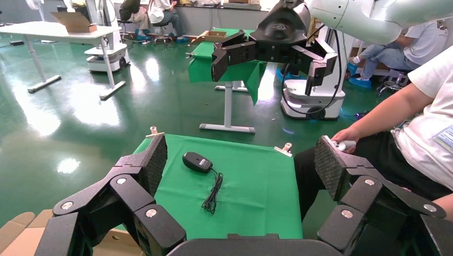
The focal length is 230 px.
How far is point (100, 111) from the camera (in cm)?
284.3
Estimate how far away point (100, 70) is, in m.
3.888
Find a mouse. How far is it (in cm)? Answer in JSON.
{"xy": [197, 161], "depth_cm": 79.2}
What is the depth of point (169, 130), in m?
2.551
